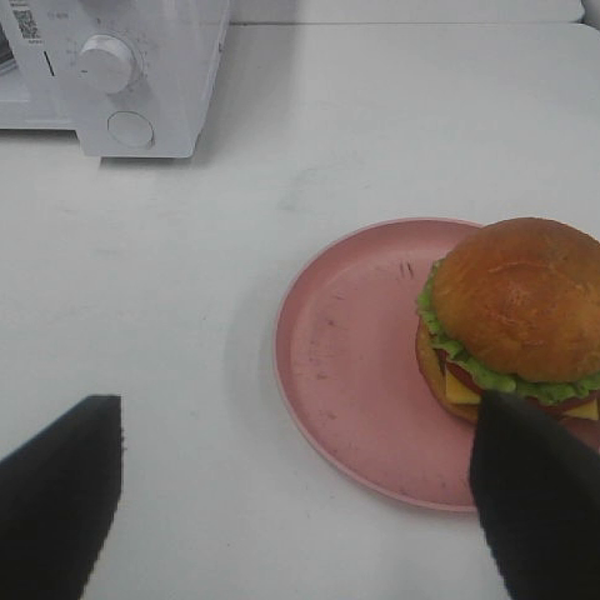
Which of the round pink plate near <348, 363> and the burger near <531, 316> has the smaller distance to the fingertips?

The burger

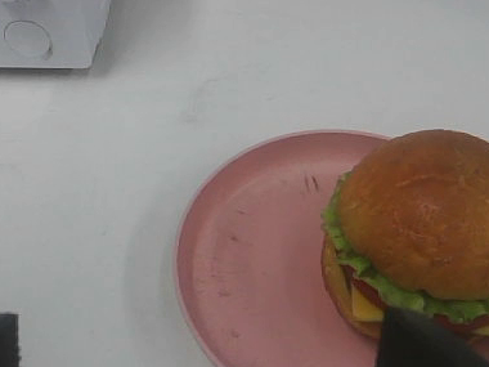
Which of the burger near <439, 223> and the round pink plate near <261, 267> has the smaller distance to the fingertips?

The burger

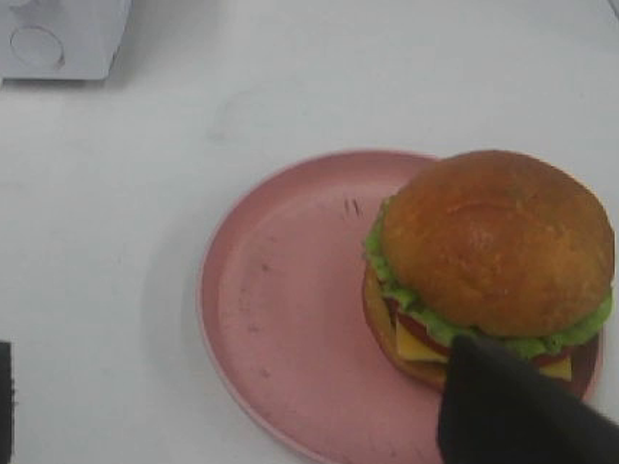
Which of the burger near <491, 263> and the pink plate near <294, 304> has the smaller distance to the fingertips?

The burger

